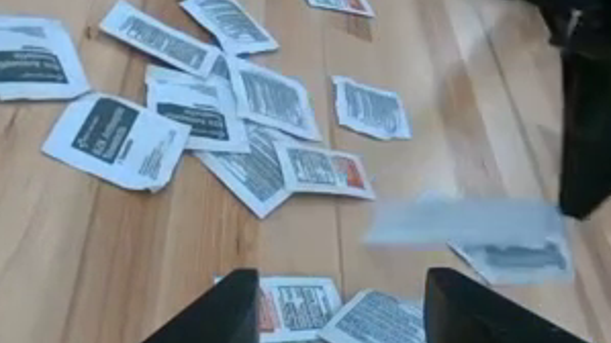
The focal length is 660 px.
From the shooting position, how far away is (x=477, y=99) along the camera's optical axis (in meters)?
0.51

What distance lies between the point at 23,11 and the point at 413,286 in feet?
0.81

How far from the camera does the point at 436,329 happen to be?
0.10 metres

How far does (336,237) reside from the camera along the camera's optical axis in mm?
335

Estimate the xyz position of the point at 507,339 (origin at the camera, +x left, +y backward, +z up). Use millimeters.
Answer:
(-24, -78, -20)

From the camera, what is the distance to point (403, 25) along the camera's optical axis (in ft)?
1.75

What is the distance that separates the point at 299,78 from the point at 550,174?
0.20 m

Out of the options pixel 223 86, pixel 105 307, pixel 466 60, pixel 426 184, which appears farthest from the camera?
pixel 466 60

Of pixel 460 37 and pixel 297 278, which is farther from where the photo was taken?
pixel 460 37

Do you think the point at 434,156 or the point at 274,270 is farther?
the point at 434,156

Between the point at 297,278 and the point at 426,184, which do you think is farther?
the point at 426,184

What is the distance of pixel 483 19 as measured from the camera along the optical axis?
0.62 m

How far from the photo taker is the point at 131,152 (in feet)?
1.01

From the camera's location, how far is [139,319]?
0.26 meters

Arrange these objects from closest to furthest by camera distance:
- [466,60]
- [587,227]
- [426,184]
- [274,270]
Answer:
[274,270]
[426,184]
[587,227]
[466,60]

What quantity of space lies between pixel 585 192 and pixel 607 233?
0.660 ft

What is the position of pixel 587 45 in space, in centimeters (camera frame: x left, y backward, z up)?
(-11.0, -26.2, 4.9)

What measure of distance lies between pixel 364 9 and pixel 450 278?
0.45 m

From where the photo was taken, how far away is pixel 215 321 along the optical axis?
3.25 inches

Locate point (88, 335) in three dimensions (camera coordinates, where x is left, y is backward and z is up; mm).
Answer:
(80, -240, -61)

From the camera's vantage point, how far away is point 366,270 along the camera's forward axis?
33.1cm

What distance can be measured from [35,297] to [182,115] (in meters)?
0.13

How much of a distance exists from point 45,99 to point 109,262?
0.09 m
